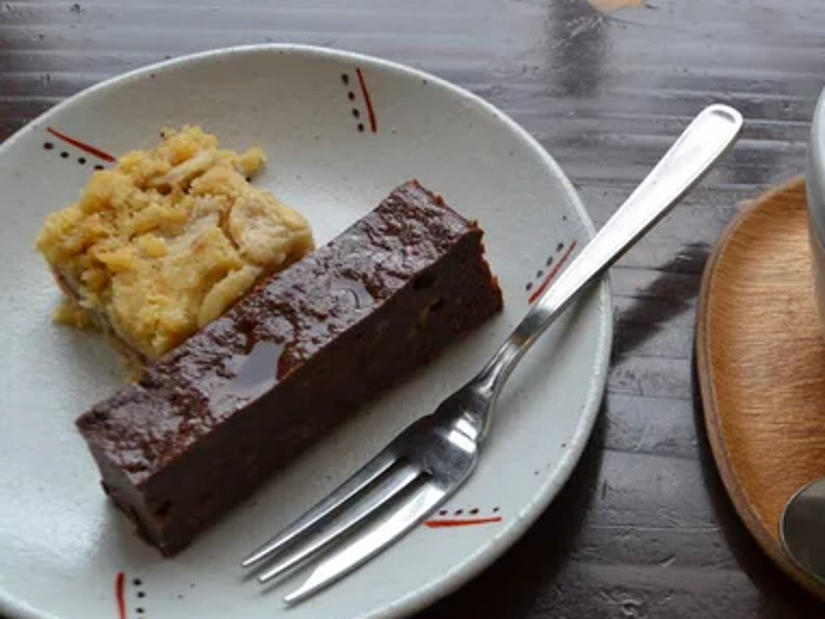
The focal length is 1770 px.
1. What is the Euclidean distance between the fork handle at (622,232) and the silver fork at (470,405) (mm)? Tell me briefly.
roughly 53 mm
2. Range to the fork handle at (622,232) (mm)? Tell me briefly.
383 mm from the camera.
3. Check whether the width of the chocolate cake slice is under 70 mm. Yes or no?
Yes
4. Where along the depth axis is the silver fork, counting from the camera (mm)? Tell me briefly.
361 mm or so.
